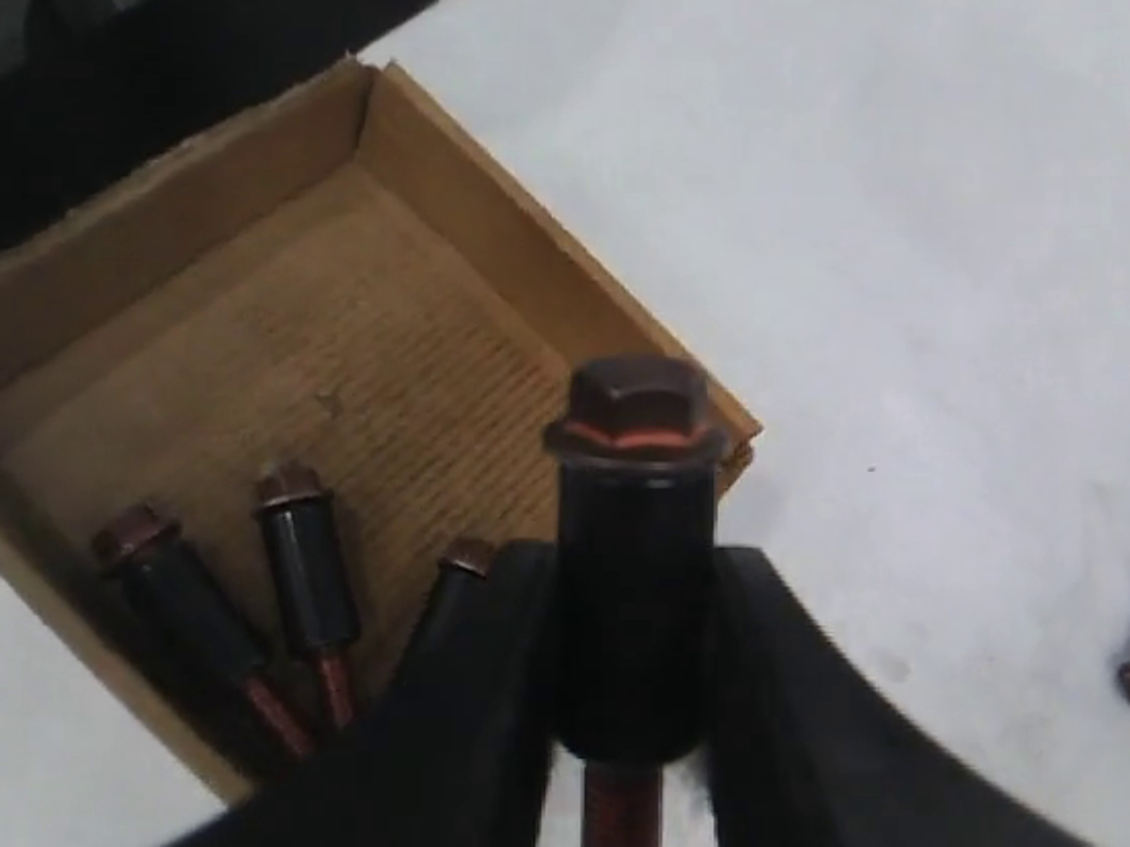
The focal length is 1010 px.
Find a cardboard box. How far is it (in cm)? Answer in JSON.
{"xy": [325, 286], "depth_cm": 30.3}
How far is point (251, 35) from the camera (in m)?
0.333
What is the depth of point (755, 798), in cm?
8.5
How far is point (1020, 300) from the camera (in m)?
0.404
